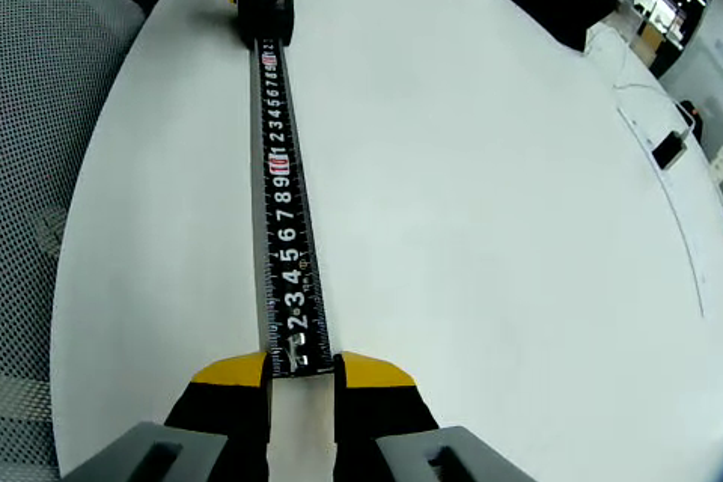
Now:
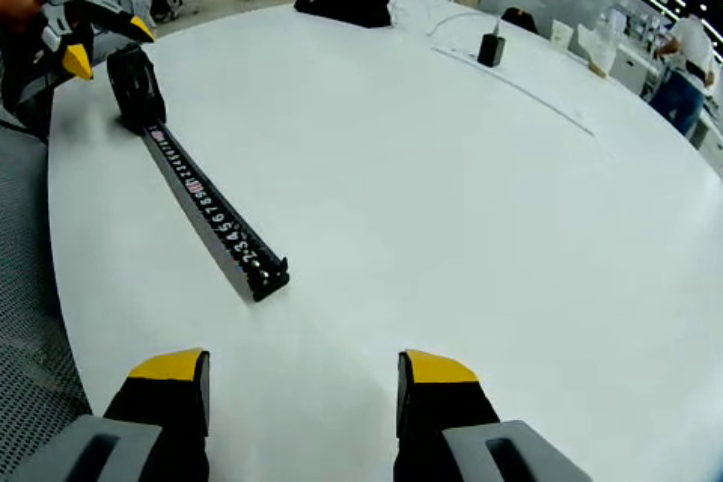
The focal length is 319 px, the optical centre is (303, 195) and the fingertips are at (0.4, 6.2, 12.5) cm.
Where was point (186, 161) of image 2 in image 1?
[285, 108]
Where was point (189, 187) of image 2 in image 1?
[270, 145]
